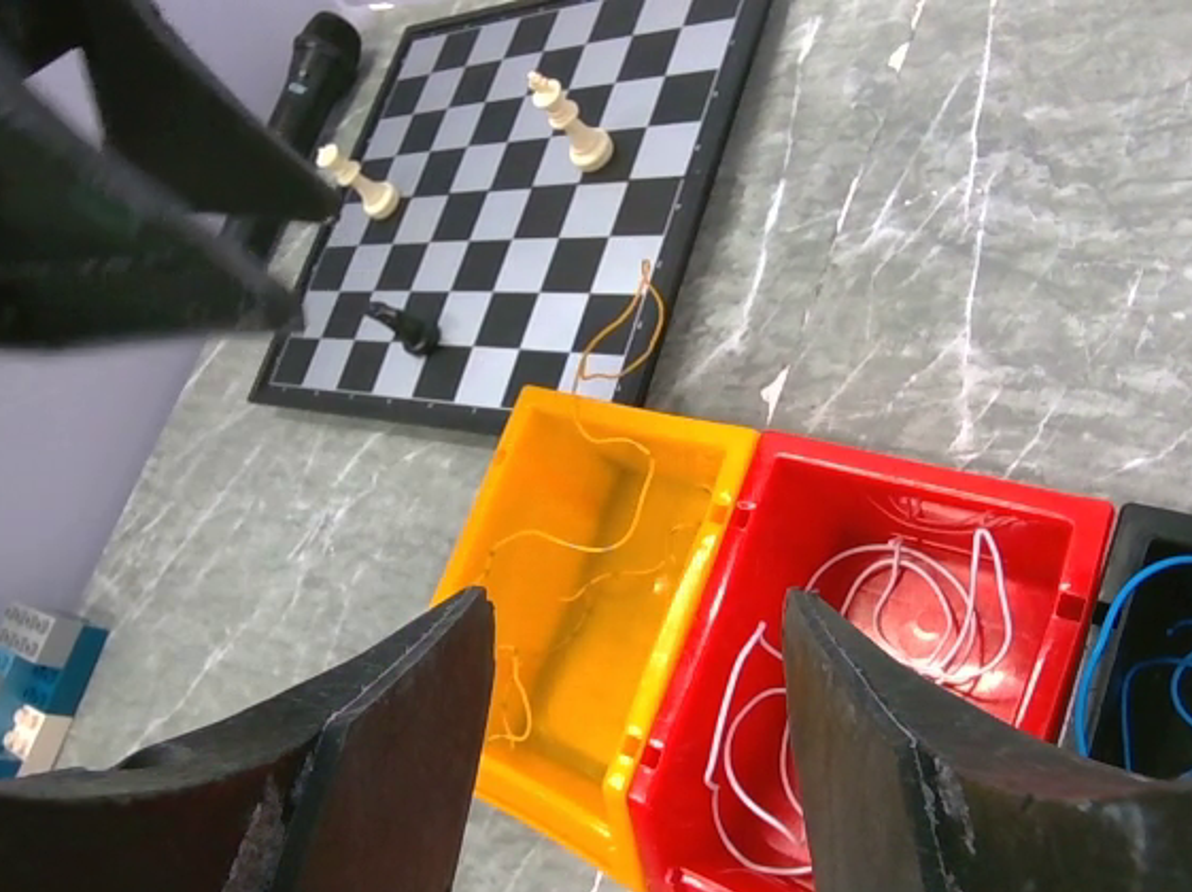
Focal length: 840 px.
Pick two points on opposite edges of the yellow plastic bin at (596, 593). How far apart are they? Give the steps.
Actual size ≈ 17.8 cm
Opposite edges: (520, 819), (624, 407)
Size in the image = sqrt((624 - 520)^2 + (819 - 407)^2) = 425 px
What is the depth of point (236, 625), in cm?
53.5
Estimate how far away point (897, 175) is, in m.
0.41
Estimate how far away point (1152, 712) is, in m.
0.27
